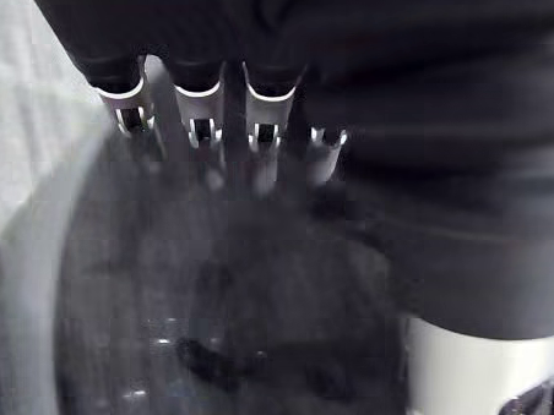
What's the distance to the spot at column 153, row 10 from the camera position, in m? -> It's roughly 0.070 meters from the lens.
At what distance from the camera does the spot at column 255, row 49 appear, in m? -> Close to 0.071 meters.
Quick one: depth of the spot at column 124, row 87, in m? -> It's roughly 0.135 meters from the lens.
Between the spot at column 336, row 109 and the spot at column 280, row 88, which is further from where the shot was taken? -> Farther: the spot at column 280, row 88
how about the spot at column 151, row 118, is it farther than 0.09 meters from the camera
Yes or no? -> Yes
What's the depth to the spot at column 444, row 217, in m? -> I'd estimate 0.054 meters.
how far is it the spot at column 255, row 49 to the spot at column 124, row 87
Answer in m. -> roughly 0.082 meters
